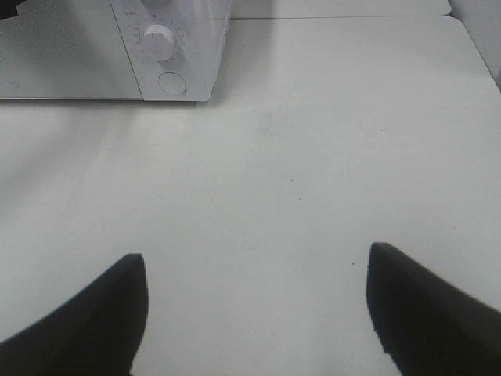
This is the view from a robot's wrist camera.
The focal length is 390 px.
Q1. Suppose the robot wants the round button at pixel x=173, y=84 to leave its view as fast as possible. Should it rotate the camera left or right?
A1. Right

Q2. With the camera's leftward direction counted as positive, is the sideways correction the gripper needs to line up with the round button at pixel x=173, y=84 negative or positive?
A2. Positive

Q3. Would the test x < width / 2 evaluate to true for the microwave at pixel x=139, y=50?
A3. Yes

